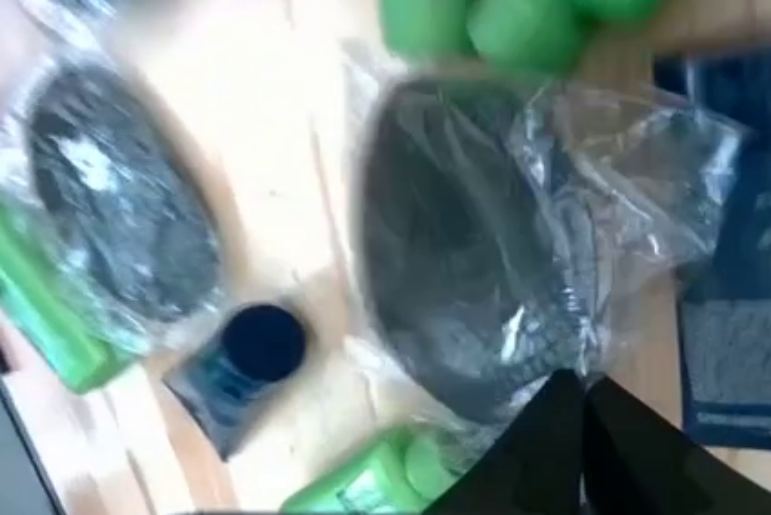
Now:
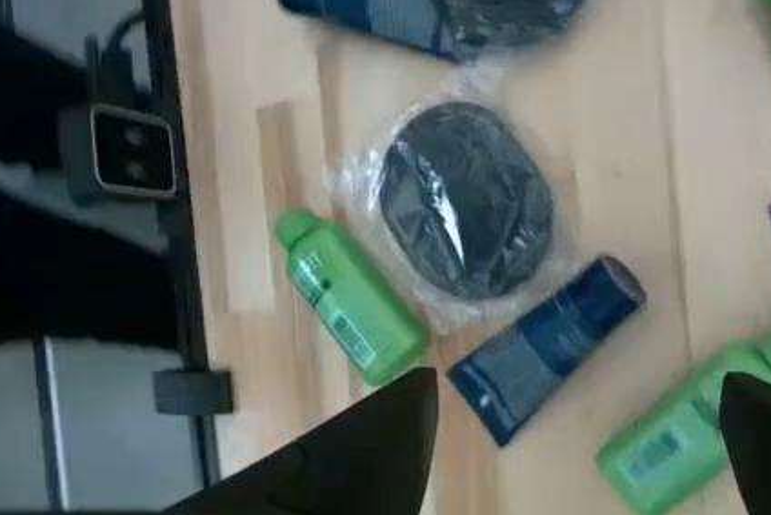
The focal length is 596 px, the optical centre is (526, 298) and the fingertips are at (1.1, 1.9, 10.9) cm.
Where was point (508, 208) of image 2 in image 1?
[158, 222]
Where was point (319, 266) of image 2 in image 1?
out of view
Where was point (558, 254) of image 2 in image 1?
[224, 279]
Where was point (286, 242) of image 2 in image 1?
out of view
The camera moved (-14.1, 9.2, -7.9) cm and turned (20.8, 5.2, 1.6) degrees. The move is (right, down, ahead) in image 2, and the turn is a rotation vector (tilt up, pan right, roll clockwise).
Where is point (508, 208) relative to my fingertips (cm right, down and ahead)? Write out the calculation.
Same point in image 1: (158, 222)
Lens distortion: small
Corrected for the turn = (158, 222) rotated by (-20.8, -5.2, -1.6) degrees = (69, 456)
Parallax in x = 69 - 508 = -439 px
Pixels from centre = 69 - 526 = -457 px
Depth = (focal length * move right - pixels from centre * move ahead) / parallax = (596 * (-14.1) - (-457) * (-7.9)) / (-439) = (-8403.6 - 3610.3) / (-439) = -12013.9 / (-439) = 27.4 cm
Right of the camera = (x - centre x) * depth / focal length = (508 - 526) * 27.4 / 596 = -0.8 cm
Down from the camera = (y - centre y) * depth / focal length = (208 - 298) * 27.4 / 596 = -4.1 cm
Offset = (right, down, depth) - fingertips = (-0.8, -4.1, 27.4) - (1.1, 1.9, 10.9) = (-1.9, -6.0, 16.5) cm
If I closed now, would that point be between the fingertips? no
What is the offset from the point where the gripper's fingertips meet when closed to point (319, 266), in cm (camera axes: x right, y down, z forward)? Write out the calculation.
Same point in image 1: out of view, so can't triangulate
Depth by eye ~ 29.0 cm
Right of the camera = (x - centre x) * depth / focal length = (319 - 526) * 29.0 / 596 = -10.1 cm
Down from the camera = (y - centre y) * depth / focal length = (266 - 298) * 29.0 / 596 = -1.6 cm
Offset = (right, down, depth) - fingertips = (-10.1, -1.6, 29.0) - (1.1, 1.9, 10.9) = (-11.2, -3.5, 18.1) cm
If I closed now, would that point be between the fingertips? no
